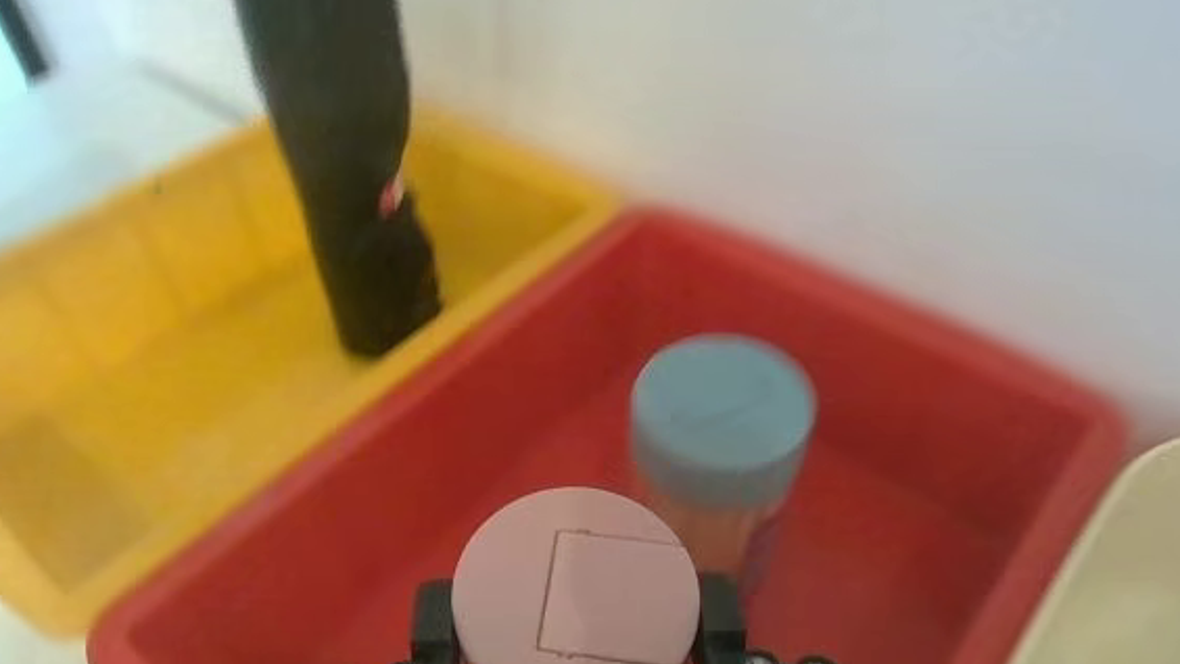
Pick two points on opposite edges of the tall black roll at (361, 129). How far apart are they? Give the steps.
Real size ~ 4.7 cm
Endpoints: (282, 153), (410, 115)
Apparent size = sqrt((410 - 282)**2 + (153 - 115)**2) = 134 px
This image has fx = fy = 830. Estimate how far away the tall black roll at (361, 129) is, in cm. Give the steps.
Depth = focal length * real size / apparent size = 830 * 4.7 / 134 = 29.1 cm
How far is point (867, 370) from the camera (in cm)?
27.5
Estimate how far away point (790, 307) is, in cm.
28.4
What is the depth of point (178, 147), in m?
0.480
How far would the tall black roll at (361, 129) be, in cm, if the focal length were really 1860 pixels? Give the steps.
Depth = focal length * real size / apparent size = 1860 * 4.7 / 134 = 65.2 cm
